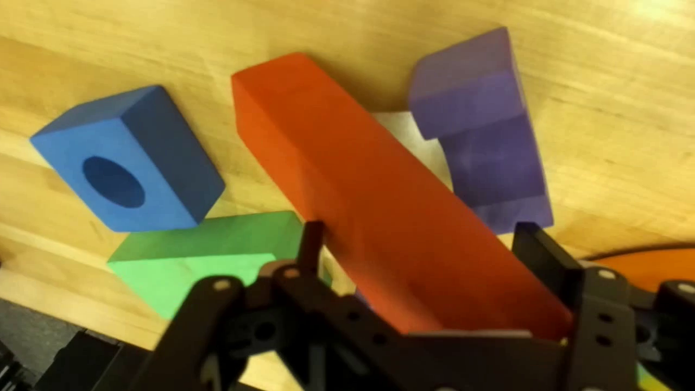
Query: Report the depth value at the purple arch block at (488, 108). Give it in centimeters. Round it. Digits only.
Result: 14
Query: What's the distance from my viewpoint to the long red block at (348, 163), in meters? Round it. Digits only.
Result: 0.14
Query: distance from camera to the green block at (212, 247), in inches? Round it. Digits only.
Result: 10
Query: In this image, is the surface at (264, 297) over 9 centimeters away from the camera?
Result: Yes
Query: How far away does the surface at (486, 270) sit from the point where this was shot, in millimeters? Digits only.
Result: 121
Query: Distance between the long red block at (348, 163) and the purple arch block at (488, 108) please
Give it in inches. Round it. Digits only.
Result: 2
